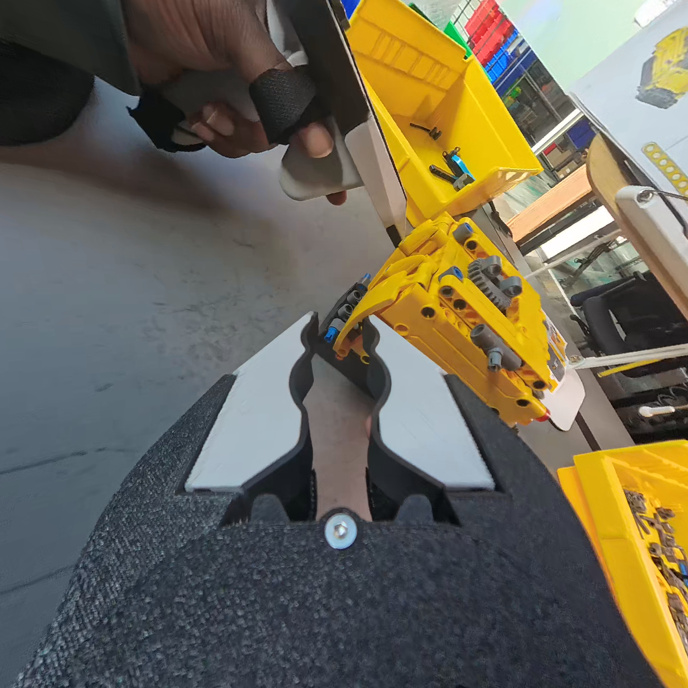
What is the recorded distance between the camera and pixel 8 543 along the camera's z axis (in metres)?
0.095

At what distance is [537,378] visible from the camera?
13.2 centimetres

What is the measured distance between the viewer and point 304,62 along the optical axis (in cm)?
12.5

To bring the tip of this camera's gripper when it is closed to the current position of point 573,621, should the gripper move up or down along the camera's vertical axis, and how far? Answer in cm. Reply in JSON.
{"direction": "down", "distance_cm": 5.5}

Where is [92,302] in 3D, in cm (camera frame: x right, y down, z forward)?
(-11.9, -2.0, 13.7)

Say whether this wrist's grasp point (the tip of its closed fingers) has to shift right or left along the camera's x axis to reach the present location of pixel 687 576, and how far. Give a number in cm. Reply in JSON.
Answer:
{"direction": "right", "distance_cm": 40.6}

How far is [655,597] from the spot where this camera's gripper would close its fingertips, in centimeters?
30.3

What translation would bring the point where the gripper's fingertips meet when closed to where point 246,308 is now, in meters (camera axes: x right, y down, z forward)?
(-0.061, -0.008, 0.028)

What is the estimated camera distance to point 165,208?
0.179m

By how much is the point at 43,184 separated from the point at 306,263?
0.486ft

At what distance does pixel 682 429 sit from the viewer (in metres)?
1.374

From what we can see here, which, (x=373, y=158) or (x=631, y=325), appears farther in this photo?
(x=631, y=325)

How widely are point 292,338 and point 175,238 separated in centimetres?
11.9

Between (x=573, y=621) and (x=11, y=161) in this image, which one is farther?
(x=11, y=161)

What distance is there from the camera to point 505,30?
3.668 metres

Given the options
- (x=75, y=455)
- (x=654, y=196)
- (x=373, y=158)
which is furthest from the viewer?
(x=654, y=196)

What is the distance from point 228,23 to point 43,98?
11.2 cm

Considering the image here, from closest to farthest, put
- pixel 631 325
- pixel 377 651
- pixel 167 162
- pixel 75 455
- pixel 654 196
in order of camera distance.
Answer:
pixel 377 651
pixel 75 455
pixel 167 162
pixel 654 196
pixel 631 325

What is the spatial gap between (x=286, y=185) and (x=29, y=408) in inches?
6.01

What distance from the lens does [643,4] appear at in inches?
102.32

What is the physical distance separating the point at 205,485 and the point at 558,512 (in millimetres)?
74

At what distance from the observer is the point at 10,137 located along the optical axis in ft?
0.462

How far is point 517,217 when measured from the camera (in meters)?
2.293

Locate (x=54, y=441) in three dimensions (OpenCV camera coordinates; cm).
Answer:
(-11.1, 3.7, 11.1)

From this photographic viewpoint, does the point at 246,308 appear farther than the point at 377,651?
Yes

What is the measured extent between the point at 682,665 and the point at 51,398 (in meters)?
0.396

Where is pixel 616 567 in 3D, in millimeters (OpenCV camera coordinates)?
(217, 177, 230)
